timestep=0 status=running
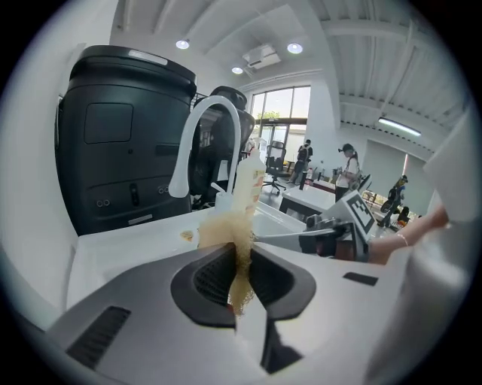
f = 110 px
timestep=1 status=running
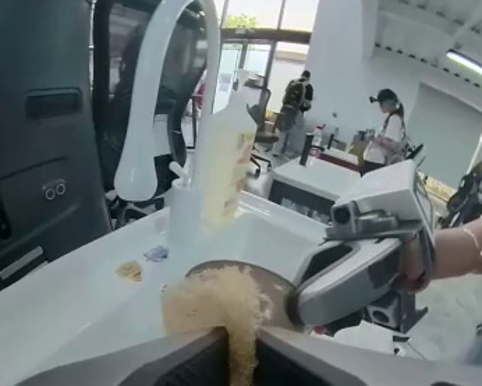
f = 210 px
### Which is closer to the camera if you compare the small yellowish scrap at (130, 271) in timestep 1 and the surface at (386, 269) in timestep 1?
surface at (386, 269) in timestep 1

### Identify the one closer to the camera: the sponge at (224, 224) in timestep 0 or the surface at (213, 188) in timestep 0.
sponge at (224, 224) in timestep 0

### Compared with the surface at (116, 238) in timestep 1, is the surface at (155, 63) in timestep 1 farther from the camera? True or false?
false

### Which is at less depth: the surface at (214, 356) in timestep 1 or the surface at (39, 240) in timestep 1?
surface at (214, 356) in timestep 1

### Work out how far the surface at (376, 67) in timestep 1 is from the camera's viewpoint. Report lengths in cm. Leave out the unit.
330.8

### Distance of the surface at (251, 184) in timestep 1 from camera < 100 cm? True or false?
false

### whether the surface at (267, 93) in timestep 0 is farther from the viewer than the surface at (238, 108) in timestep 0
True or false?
true

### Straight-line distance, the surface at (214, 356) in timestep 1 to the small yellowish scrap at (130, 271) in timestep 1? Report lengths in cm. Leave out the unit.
26.6

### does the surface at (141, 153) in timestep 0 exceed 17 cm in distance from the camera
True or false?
true

